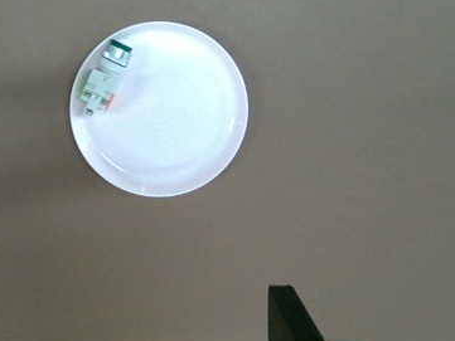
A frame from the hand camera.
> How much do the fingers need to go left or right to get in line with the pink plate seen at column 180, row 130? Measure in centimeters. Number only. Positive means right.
+4.0
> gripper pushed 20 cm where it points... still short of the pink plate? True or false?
true
